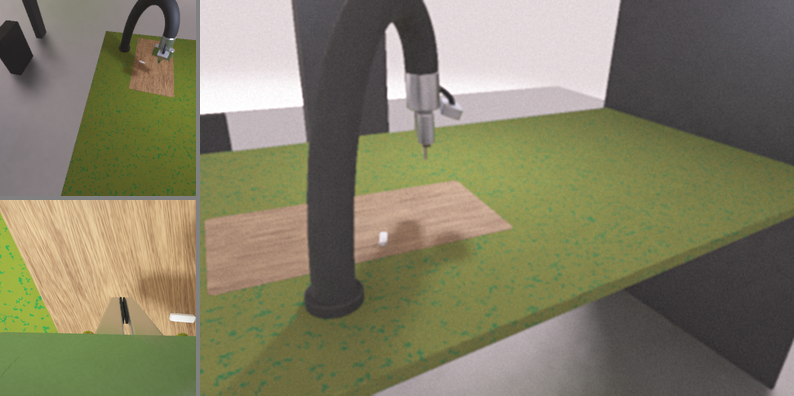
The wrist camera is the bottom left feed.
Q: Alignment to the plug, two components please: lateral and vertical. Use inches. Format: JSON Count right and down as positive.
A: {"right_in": 4.6, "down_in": 3.9}
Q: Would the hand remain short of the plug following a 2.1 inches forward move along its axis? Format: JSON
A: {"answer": true}
